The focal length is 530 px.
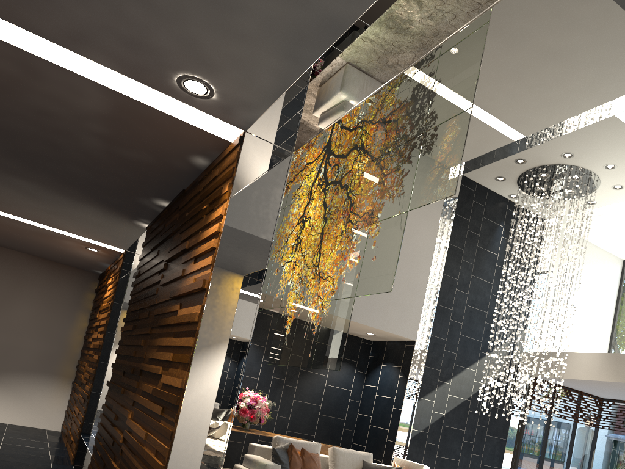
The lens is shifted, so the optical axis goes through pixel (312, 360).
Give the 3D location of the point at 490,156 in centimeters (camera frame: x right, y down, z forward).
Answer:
(292, -336, 862)

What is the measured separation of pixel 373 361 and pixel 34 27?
8130 millimetres

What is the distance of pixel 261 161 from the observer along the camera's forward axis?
3.02 m

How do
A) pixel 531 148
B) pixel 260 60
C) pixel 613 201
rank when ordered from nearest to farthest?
1. pixel 260 60
2. pixel 531 148
3. pixel 613 201

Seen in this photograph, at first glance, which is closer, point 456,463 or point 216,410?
point 216,410

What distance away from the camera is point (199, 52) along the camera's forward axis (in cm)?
234

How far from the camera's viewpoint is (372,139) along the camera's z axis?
4.25m

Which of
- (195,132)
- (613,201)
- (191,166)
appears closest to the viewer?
(195,132)

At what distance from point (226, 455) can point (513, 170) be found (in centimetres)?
683

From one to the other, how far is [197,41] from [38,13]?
722 mm

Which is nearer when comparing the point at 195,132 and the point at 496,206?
the point at 195,132

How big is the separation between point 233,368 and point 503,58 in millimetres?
5744

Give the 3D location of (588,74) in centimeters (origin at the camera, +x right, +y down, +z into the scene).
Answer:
(333, -345, 635)

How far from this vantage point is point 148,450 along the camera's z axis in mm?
3198

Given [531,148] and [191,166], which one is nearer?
[191,166]

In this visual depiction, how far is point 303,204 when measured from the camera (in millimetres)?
5207

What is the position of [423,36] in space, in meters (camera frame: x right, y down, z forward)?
(0.41, -1.21, 1.96)

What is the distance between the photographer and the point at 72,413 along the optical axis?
7747 millimetres

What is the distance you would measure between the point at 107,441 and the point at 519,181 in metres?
8.00

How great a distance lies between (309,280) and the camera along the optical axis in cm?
469

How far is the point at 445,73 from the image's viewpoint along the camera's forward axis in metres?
3.55

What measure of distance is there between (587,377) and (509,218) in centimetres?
327

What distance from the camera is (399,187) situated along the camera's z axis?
3737mm
